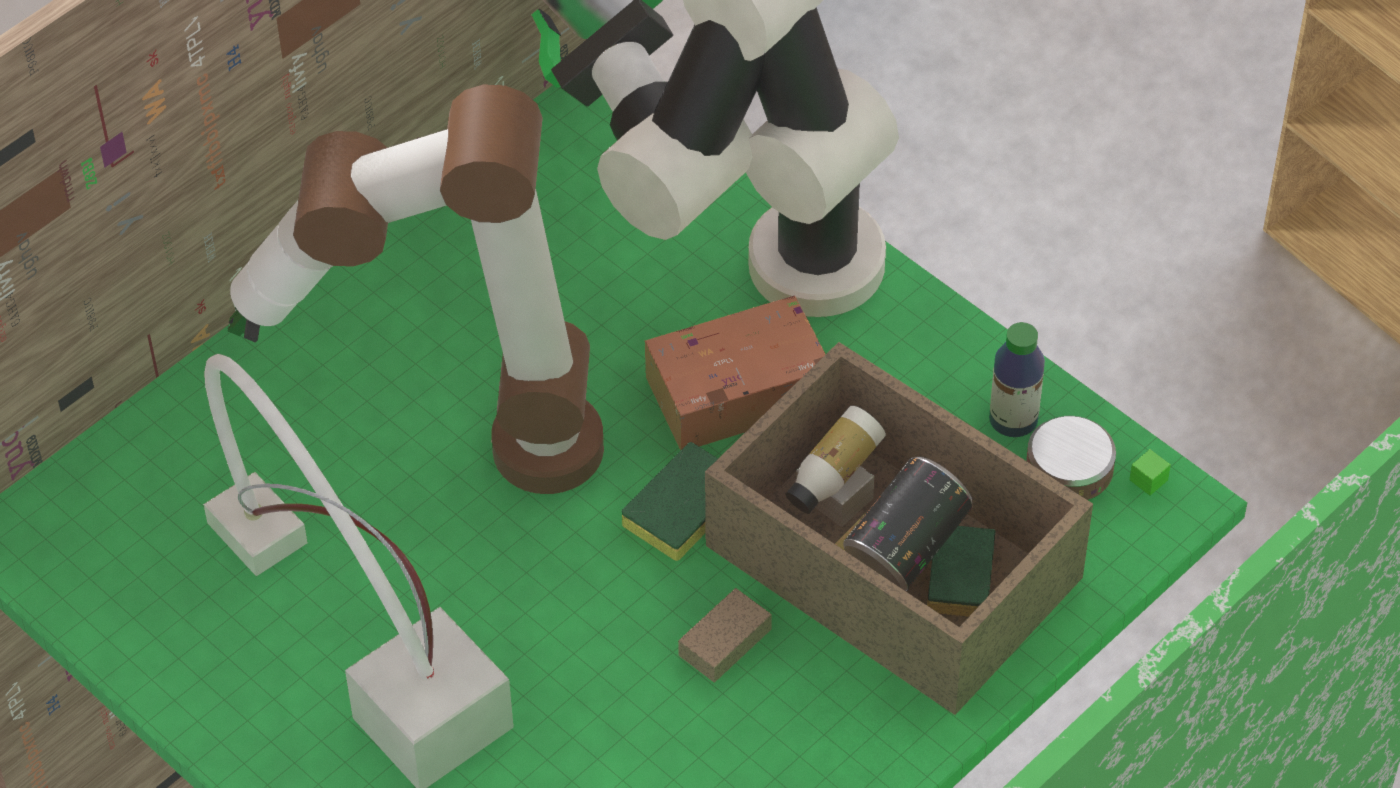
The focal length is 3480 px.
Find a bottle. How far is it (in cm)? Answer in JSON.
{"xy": [835, 458], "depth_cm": 328.7}
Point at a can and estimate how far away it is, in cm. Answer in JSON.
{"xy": [1074, 454], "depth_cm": 335.2}
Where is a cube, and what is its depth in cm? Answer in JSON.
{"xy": [1149, 472], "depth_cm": 334.9}
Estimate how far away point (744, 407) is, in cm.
338.2
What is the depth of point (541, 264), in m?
3.149
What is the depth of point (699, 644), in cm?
323.2
